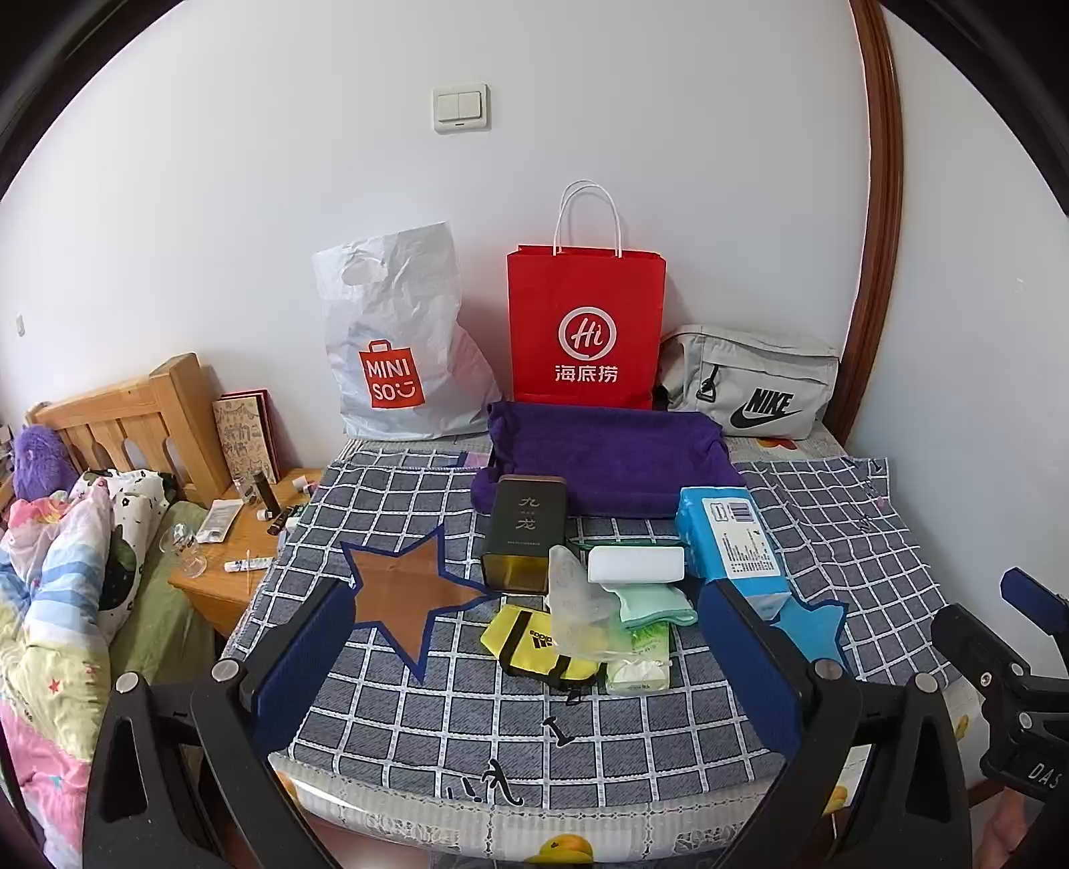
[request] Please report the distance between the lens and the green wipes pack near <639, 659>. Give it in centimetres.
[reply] approximately 31.0 centimetres
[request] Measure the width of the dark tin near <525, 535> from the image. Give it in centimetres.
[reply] approximately 7.6 centimetres
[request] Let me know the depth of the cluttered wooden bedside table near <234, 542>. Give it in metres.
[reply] approximately 0.670 metres
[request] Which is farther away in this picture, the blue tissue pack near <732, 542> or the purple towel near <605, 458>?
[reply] the purple towel
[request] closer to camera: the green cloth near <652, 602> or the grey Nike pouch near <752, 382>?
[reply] the green cloth
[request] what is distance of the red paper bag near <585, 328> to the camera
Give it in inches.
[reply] approximately 22.7 inches
